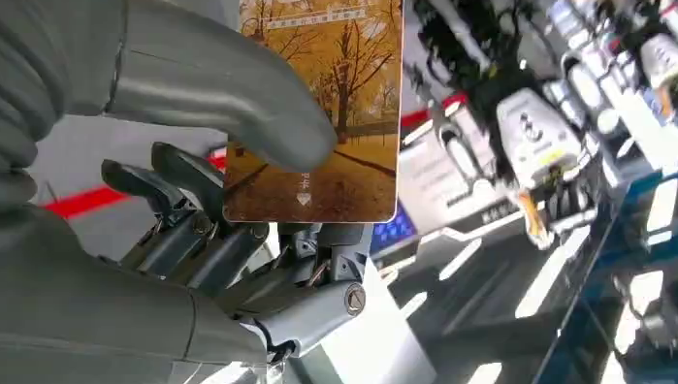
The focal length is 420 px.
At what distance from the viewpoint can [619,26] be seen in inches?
129.34

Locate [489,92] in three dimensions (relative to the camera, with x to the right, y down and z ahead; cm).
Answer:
(65.1, -43.1, 185.4)

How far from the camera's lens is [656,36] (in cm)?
310.2

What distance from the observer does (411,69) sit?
6.721ft

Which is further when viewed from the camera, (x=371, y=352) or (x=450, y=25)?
(x=371, y=352)

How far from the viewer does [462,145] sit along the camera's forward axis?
6.308 ft

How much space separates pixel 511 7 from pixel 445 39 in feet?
1.01

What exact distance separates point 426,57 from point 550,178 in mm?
805

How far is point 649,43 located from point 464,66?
213.2cm

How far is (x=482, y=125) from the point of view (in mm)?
1914

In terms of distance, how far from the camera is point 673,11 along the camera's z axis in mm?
3143

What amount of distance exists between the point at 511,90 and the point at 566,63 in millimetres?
243

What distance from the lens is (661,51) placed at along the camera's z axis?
3071 mm

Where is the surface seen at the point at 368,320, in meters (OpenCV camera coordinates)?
(0.234, 1.045, 3.378)

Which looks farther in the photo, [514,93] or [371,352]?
[371,352]

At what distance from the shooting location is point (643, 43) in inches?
124.31

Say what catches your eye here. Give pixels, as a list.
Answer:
- hotel card (326, 88)
